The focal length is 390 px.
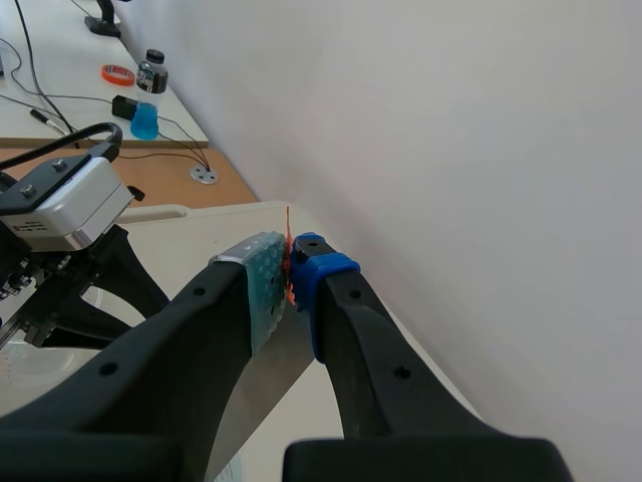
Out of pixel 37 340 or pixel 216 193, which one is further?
pixel 216 193

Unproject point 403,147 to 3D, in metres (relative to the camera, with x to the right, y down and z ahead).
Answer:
(0.138, -0.165, 0.710)

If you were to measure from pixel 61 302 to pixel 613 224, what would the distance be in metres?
0.600

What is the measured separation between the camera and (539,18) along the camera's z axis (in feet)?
1.719

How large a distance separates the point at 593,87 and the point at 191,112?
1095 millimetres

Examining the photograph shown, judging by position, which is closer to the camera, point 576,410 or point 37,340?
point 37,340

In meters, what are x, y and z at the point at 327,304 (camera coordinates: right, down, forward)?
(0.000, 0.016, 0.097)

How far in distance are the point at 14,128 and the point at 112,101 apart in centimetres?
23.5

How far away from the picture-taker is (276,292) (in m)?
0.123

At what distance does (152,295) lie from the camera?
0.263 metres

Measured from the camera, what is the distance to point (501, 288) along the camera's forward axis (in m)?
0.623

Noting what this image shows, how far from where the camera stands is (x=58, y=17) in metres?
1.317

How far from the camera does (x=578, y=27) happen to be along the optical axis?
496mm

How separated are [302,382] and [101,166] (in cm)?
34.1

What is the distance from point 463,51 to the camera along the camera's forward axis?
0.603m

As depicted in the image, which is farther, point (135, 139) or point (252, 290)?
point (135, 139)

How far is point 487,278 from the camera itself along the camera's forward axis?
25.06 inches

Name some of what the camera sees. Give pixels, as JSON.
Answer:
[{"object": "handle", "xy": [291, 292]}]
